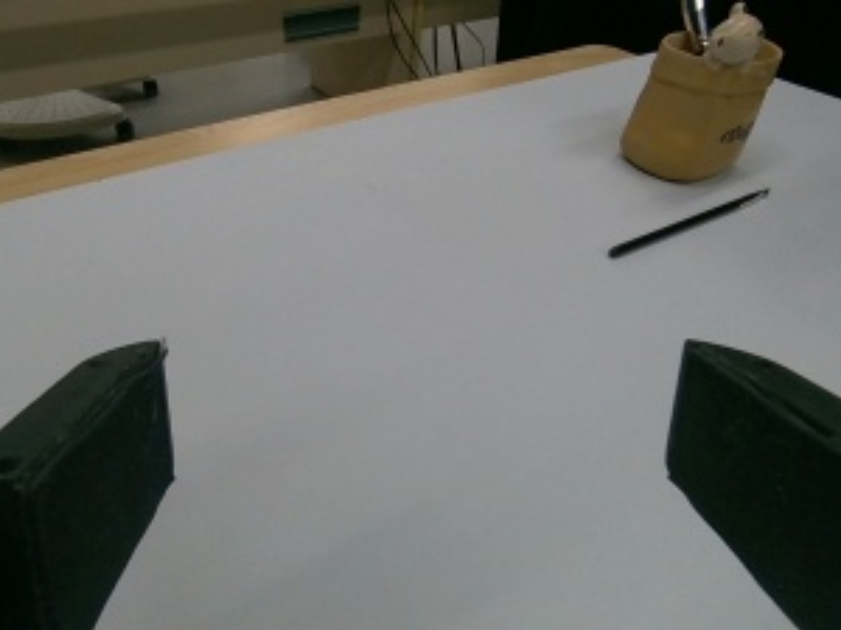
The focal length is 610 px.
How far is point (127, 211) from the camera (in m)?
0.377
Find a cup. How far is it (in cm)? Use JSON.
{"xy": [696, 107], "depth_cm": 38.1}
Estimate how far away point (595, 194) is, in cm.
39.7
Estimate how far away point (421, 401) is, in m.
0.262
